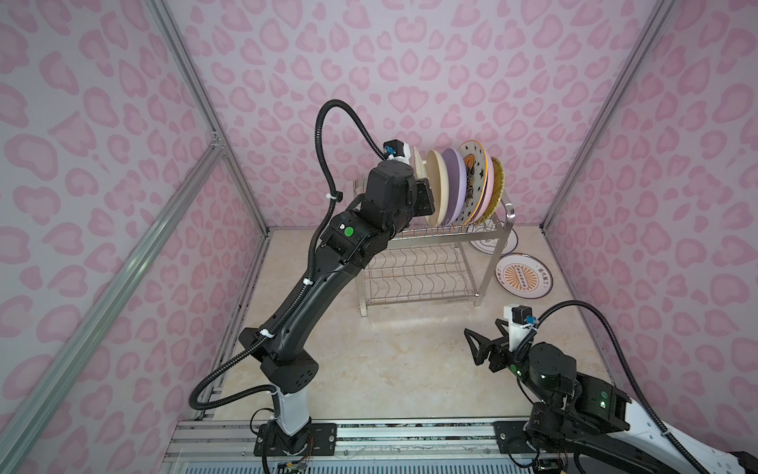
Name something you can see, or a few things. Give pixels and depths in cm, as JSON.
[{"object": "white star cartoon plate", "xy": [474, 151], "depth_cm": 72.9}, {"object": "yellow woven plate", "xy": [501, 173], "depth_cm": 70.1}, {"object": "pink bear plate", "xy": [490, 189], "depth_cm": 67.7}, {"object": "aluminium base rail", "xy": [379, 445], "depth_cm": 74.2}]
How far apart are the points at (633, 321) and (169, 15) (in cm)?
145.0
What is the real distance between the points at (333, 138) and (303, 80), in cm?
18.5
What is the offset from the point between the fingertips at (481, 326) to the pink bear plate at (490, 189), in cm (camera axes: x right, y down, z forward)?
1.3, -31.9, -2.7
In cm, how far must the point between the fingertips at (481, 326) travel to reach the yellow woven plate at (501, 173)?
36.5
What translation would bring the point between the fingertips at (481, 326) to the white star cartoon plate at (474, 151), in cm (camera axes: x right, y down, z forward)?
-0.9, -42.5, 2.5
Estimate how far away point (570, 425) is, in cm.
63.0
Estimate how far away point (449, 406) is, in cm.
80.3
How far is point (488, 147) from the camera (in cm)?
100.2
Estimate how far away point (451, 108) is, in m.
0.904
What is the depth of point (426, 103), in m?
0.899
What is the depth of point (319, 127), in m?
0.418
